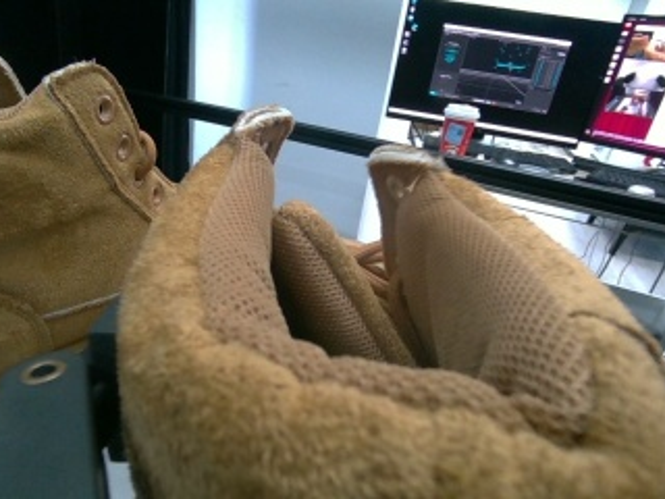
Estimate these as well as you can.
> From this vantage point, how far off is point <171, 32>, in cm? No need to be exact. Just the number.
122
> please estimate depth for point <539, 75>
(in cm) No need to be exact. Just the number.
139
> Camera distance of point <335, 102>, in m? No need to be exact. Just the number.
1.55
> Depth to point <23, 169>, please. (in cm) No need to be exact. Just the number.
13
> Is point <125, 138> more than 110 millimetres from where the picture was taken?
Yes
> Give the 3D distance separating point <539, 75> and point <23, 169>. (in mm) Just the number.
1530
